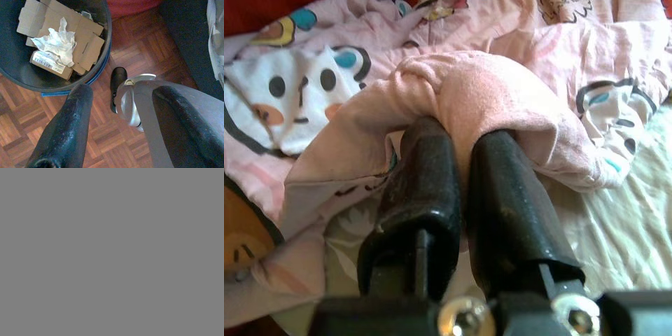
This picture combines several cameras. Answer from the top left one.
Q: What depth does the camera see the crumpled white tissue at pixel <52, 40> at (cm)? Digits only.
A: 44.3
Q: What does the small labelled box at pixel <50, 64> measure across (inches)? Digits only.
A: 1.5
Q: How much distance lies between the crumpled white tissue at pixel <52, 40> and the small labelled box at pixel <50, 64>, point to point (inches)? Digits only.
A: 3.1
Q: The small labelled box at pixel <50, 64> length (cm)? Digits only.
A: 12.8
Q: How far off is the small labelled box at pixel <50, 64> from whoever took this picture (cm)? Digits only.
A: 44.2
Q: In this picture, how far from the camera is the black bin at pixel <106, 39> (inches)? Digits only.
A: 13.8
